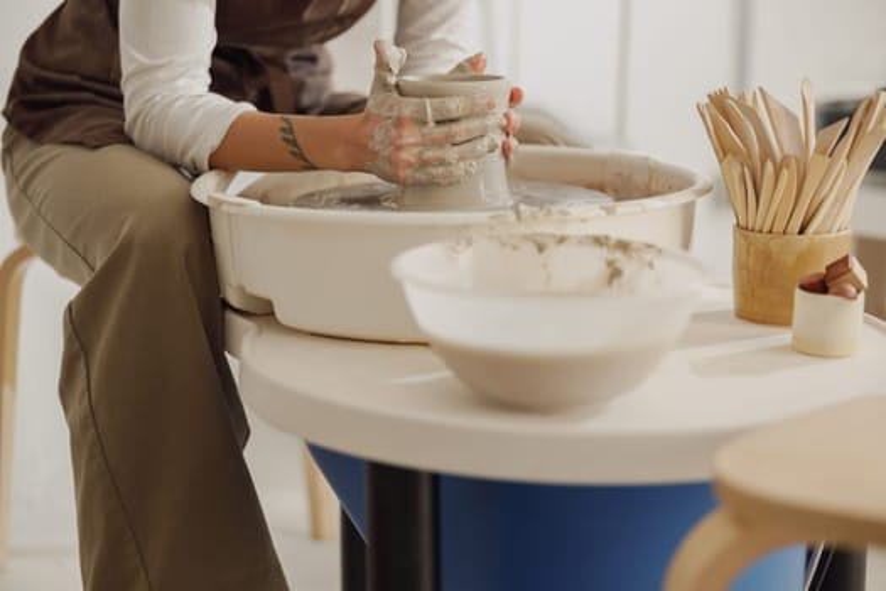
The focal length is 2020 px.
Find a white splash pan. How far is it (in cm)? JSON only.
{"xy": [363, 242], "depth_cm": 204.8}
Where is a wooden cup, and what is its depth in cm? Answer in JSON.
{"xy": [777, 271], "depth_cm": 211.4}
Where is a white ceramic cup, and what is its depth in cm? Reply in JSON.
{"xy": [486, 168], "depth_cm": 224.5}
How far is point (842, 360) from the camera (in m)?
2.03
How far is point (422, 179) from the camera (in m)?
2.21
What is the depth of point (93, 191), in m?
2.37
